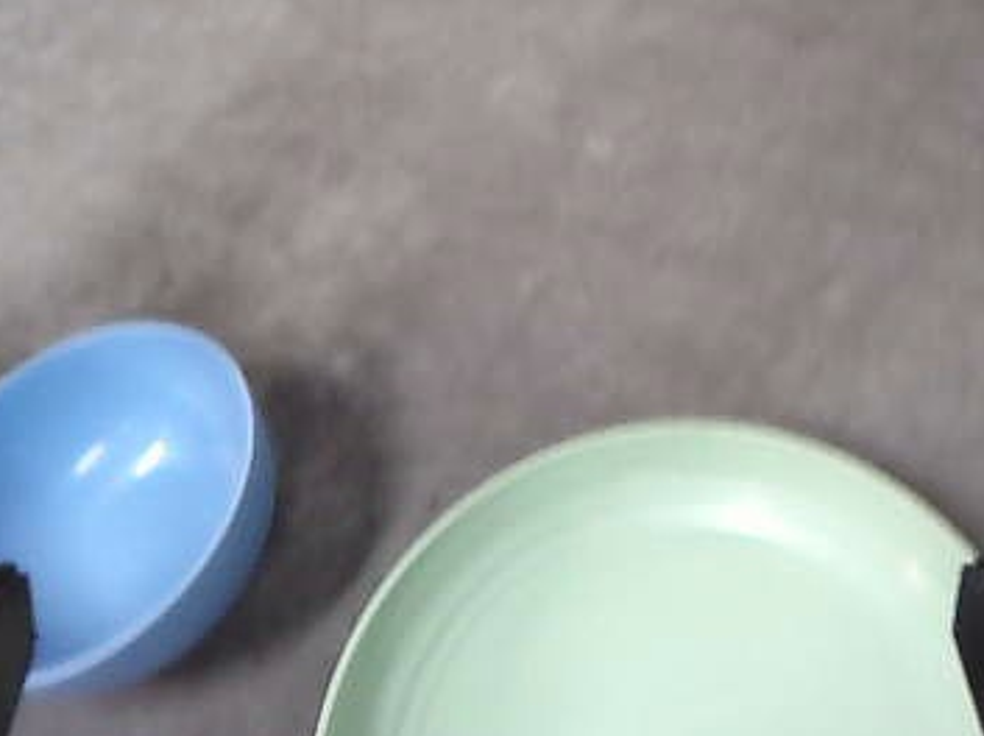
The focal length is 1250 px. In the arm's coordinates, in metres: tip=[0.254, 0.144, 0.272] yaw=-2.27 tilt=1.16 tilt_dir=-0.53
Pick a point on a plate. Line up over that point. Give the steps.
Plate: at (667, 709)
Going straight down, the gripper lands: below the image
Error right in the image ≈ -0.035 m
Error up in the image ≈ 0.099 m
Image right, in the arm's axes = (cos(yaw), sin(yaw)) = (cos(-2.27), sin(-2.27)) = (-0.644, -0.765)
Image up, in the arm's axes = (-sin(yaw), cos(yaw)) = (0.765, -0.644)
Move = error right × image right + error up × image up = -0.035 × (-0.644, -0.765) + 0.099 × (0.765, -0.644) = (0.098, -0.037) m
Goal = tip + move = (0.254, 0.144) + (0.098, -0.037) = (0.352, 0.107) m
Distance to move = √(0.098² + (-0.037)²) = 0.105 m
Lined up to begin with (within 0.02 m)? 0.105 ≥ 0.02, so no
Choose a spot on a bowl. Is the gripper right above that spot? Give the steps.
Bowl: at (98, 494)
Going straight down, the gripper lands: below the image
Error right in the image ≈ -0.242 m
Error up in the image ≈ 0.211 m
Image right, in the arm's axes = (cos(yaw), sin(yaw)) = (cos(-2.27), sin(-2.27)) = (-0.644, -0.765)
Image up, in the arm's axes = (-sin(yaw), cos(yaw)) = (0.765, -0.644)
Move = error right × image right + error up × image up = -0.242 × (-0.644, -0.765) + 0.211 × (0.765, -0.644) = (0.317, 0.049) m
Goal = tip + move = (0.254, 0.144) + (0.317, 0.049) = (0.571, 0.193) m
Distance to move = √(0.317² + 0.049²) = 0.321 m
Lined up (within 0.02 m)? 0.321 ≥ 0.02, so no
